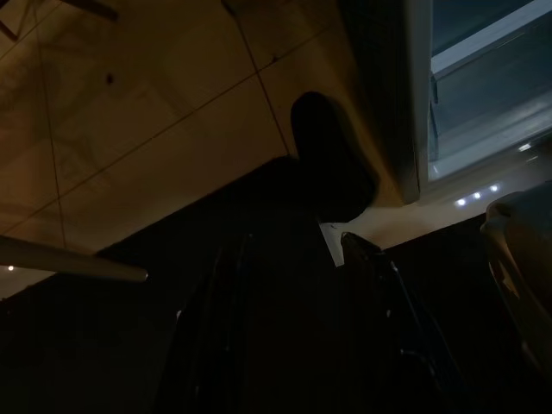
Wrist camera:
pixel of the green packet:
not in this picture
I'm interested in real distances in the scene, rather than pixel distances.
distance the point at (x=67, y=189) to the point at (x=198, y=339):
0.99 meters
tiled floor (x, y):
(x=130, y=103)
